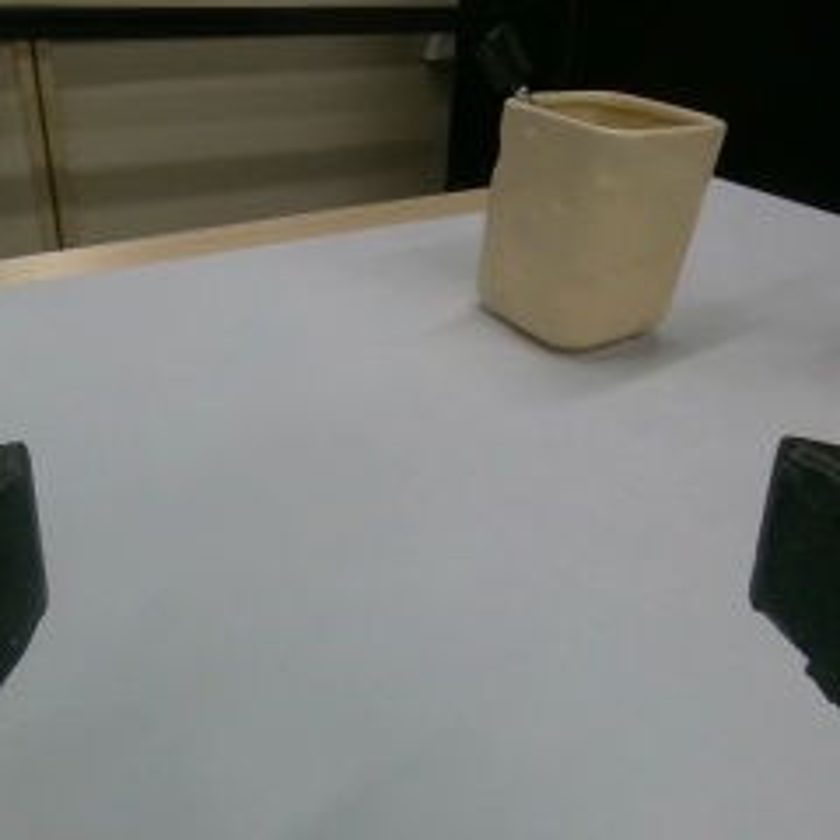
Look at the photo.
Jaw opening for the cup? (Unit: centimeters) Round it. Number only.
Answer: 10
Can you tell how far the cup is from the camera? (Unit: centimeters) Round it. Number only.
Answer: 32
